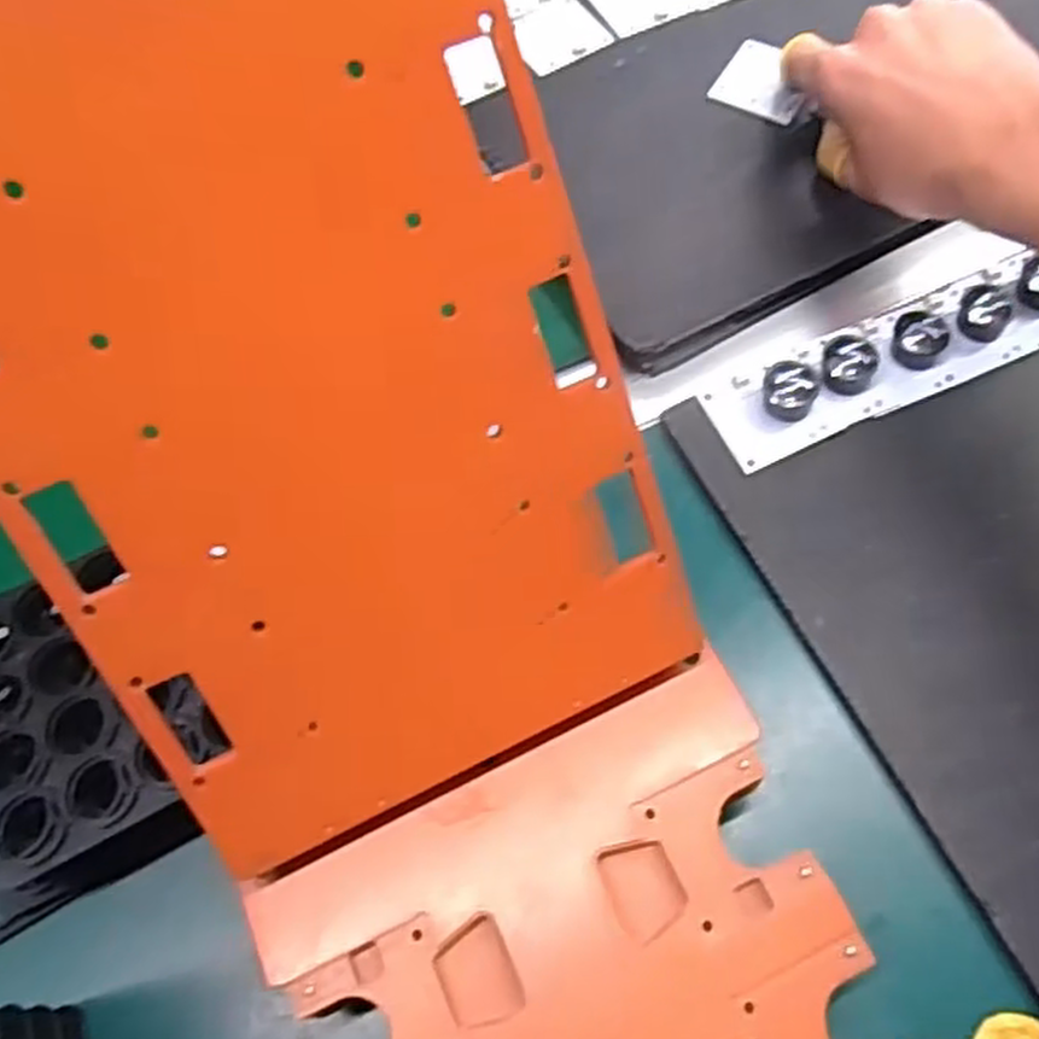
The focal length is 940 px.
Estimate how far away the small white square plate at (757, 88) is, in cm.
47.3
